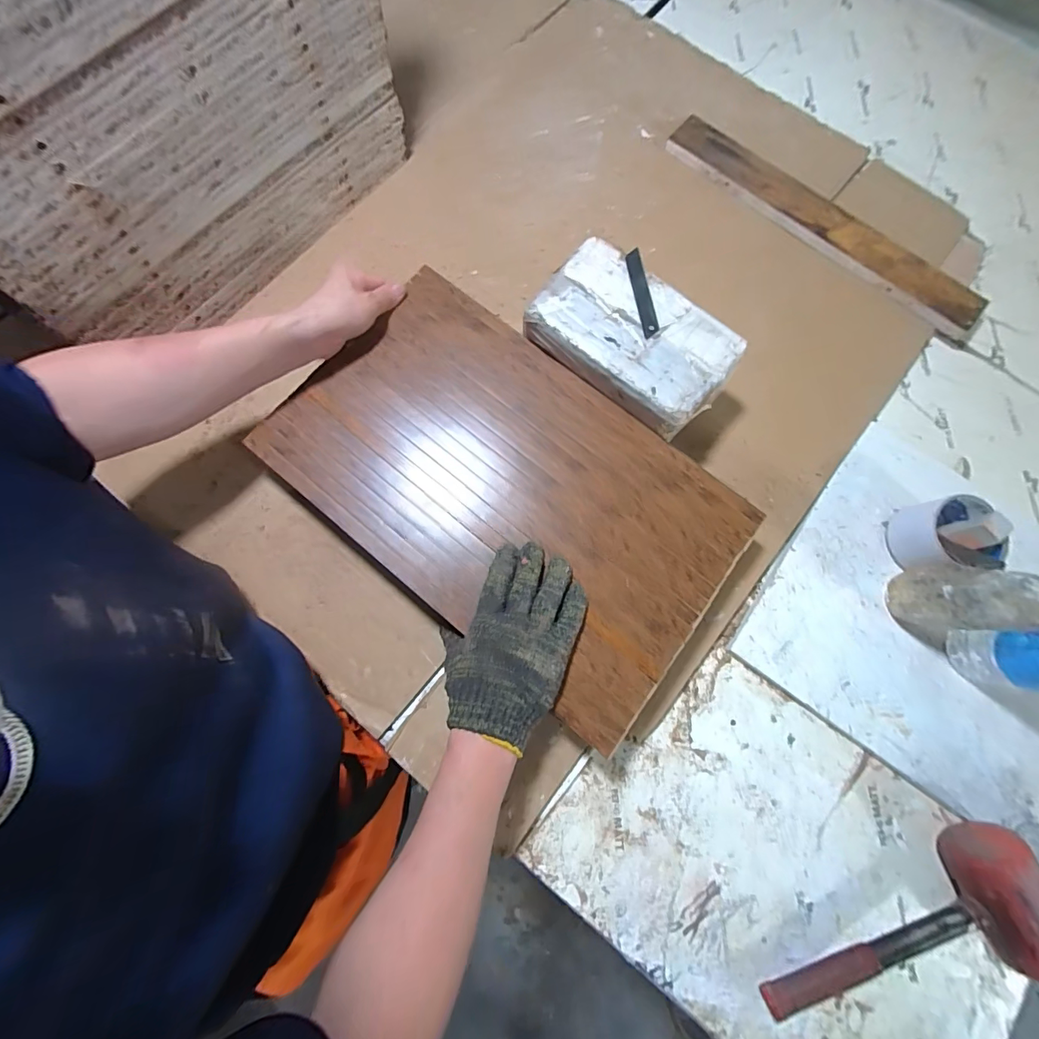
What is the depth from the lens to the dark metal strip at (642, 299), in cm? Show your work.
Edges: (630, 250), (653, 336)
Real size across the view ≈ 9.1 cm
Size in pixels = √((653 − 630)² + (336 − 250)²) = 89 px
Focal length ≈ 440 px
Depth = focal length × real size ÷ size in pixels = 440 × 9.1 ÷ 89 = 45.0 cm
